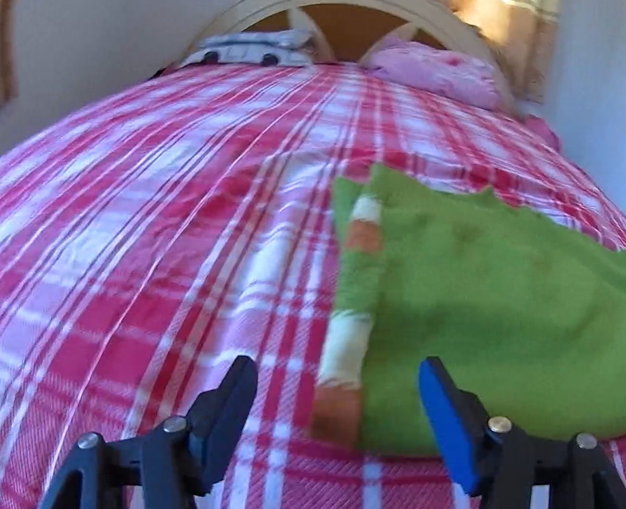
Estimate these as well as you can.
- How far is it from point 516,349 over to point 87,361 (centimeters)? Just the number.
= 24.8
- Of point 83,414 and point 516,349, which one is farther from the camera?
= point 516,349
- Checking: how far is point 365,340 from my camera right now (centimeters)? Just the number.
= 14.0
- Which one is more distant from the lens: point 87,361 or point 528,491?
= point 87,361
